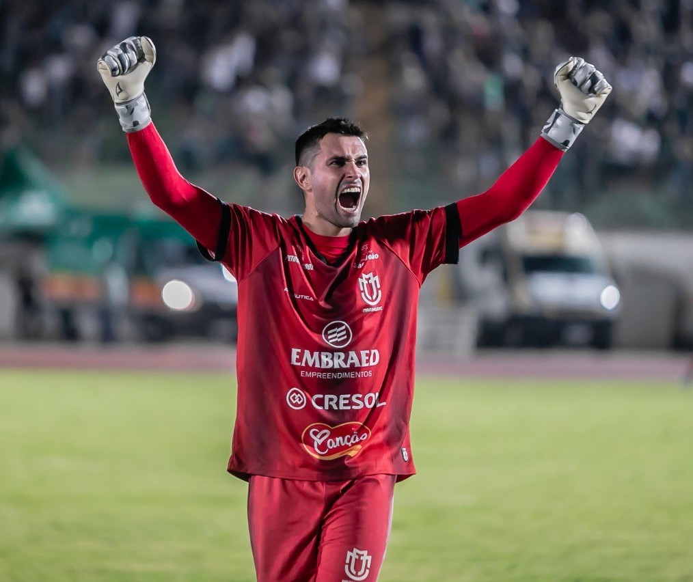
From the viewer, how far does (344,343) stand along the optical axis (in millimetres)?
7905

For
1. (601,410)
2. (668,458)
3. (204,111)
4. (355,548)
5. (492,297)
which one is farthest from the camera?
(204,111)

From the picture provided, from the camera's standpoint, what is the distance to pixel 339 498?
7828 mm

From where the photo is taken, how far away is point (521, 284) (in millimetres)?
45679

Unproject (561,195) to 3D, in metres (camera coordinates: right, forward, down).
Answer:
(4.95, 51.54, -2.20)

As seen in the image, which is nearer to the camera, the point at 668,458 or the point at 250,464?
the point at 250,464

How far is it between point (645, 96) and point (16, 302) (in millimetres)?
17945

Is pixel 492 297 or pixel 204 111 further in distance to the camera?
pixel 204 111

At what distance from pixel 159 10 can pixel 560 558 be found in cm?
4539

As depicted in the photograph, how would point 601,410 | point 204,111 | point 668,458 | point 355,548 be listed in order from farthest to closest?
point 204,111
point 601,410
point 668,458
point 355,548

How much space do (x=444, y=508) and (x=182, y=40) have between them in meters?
41.5

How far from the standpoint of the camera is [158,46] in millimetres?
55641

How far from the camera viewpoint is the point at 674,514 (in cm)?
1569

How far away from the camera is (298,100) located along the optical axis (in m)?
54.4

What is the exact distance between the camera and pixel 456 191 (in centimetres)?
5064

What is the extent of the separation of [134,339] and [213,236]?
122 feet

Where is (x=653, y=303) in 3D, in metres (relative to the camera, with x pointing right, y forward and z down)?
(6.29, 45.83, 0.26)

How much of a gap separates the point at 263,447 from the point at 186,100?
154ft

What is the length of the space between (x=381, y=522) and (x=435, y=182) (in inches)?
1698

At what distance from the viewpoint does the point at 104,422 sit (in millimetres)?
24640

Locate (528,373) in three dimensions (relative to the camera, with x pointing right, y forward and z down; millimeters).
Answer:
(3071, 37735, 1389)

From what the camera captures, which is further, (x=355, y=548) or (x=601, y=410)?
(x=601, y=410)

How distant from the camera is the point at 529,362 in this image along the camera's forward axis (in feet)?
136
